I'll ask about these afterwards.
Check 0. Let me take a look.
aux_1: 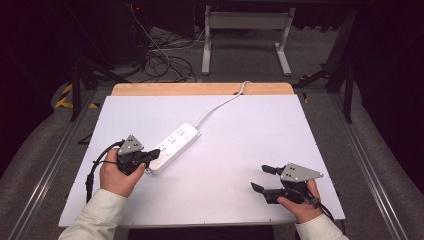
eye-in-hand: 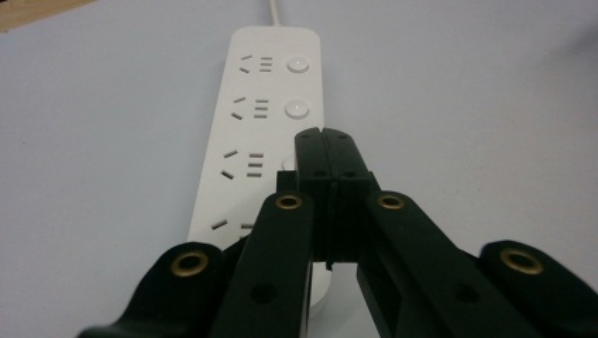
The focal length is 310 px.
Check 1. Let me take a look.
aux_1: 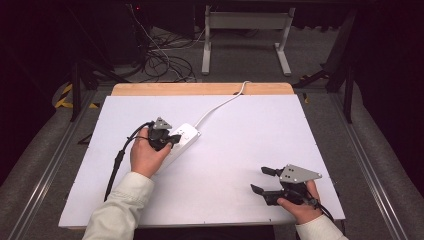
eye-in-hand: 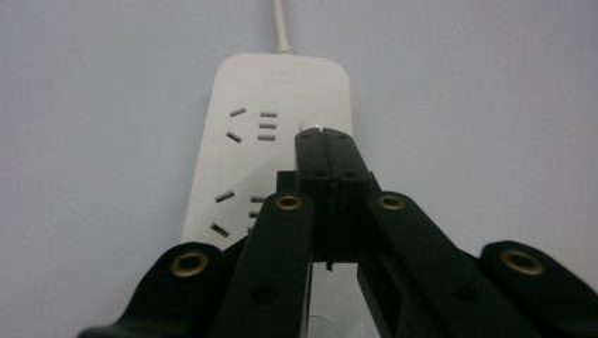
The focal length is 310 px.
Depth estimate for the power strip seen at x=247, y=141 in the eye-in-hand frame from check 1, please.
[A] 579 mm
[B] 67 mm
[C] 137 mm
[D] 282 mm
C
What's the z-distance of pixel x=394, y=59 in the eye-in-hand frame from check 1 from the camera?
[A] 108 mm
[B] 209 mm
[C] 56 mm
B
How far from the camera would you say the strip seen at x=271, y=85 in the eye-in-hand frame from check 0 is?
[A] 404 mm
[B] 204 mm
B
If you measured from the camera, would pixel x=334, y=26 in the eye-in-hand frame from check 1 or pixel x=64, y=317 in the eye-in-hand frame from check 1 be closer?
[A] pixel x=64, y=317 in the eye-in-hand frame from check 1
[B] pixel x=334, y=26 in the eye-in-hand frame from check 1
A
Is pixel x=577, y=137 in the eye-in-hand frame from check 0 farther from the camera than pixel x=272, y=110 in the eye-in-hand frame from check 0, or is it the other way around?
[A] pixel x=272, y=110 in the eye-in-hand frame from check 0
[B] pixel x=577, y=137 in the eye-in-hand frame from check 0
B
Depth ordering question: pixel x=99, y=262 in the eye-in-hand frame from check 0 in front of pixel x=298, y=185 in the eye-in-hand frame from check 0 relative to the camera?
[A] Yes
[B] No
B
